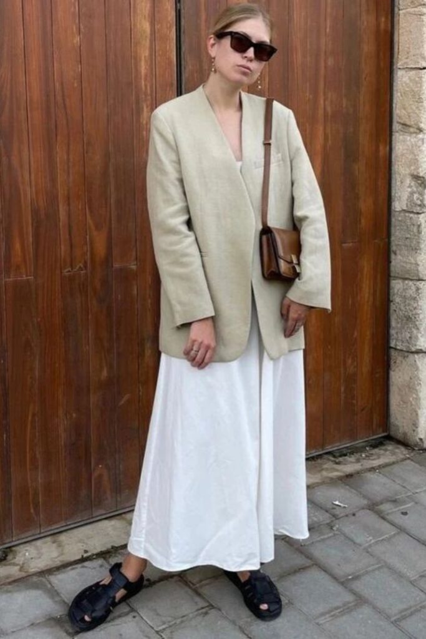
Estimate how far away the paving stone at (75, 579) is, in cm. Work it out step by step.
Edges: (58, 593), (103, 559)
True size: about 21.3 cm
Apparent size = sqrt((103 - 58)^2 + (593 - 559)^2) = 56 px
Focal length: about 860 px
Depth = focal length * true size / apparent size = 860 * 21.3 / 56 = 327.1 cm
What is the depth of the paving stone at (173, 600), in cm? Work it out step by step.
Edges: (130, 602), (207, 606)
True size: about 27.4 cm
Apparent size = sqrt((207 - 130)^2 + (606 - 602)^2) = 77 px
Depth = focal length * true size / apparent size = 860 * 27.4 / 77 = 306.0 cm
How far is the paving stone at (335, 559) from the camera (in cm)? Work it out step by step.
Edges: (302, 547), (378, 565)
True size: about 30.8 cm
Apparent size = sqrt((378 - 302)^2 + (565 - 547)^2) = 78 px
Depth = focal length * true size / apparent size = 860 * 30.8 / 78 = 339.6 cm
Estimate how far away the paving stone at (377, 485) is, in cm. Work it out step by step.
Edges: (346, 481), (408, 490)
True size: about 29.8 cm
Apparent size = sqrt((408 - 346)^2 + (490 - 481)^2) = 63 px
Depth = focal length * true size / apparent size = 860 * 29.8 / 63 = 406.8 cm
